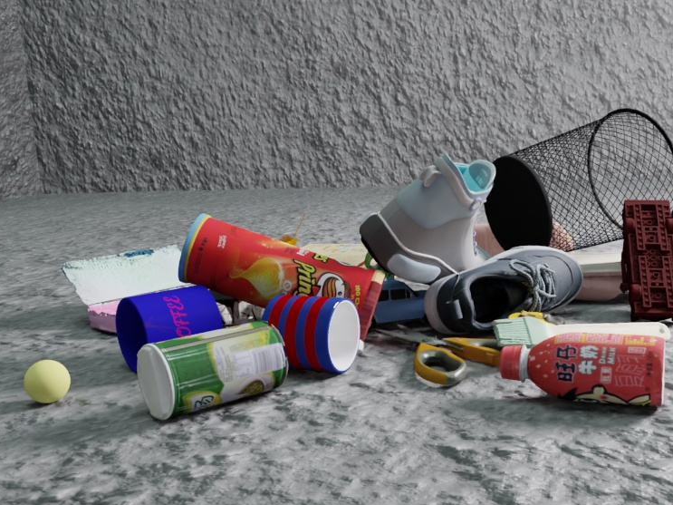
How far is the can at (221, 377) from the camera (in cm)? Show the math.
Edges: (138, 384), (285, 354)
Physical size across the line of sight ≈ 13.6 cm
Size in the image = sqrt((285 - 138)^2 + (384 - 354)^2) = 150 px
Focal length ≈ 830 px
Distance from the camera = focal length * physical size / size in the image = 830 * 13.6 / 150 = 75.3 cm
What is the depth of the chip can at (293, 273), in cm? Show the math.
Edges: (183, 243), (376, 305)
Physical size across the line of sight ≈ 22.5 cm
Size in the image = sqrt((376 - 183)^2 + (305 - 243)^2) = 203 px
Distance from the camera = focal length * physical size / size in the image = 830 * 22.5 / 203 = 92.0 cm
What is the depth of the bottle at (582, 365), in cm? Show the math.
Edges: (499, 363), (663, 371)
Physical size across the line of sight ≈ 14.2 cm
Size in the image = sqrt((663 - 499)^2 + (371 - 363)^2) = 164 px
Distance from the camera = focal length * physical size / size in the image = 830 * 14.2 / 164 = 71.9 cm
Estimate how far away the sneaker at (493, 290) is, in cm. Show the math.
Edges: (425, 315), (578, 263)
Physical size across the line of sight ≈ 18.7 cm
Size in the image = sqrt((578 - 425)^2 + (315 - 263)^2) = 162 px
Distance from the camera = focal length * physical size / size in the image = 830 * 18.7 / 162 = 95.8 cm
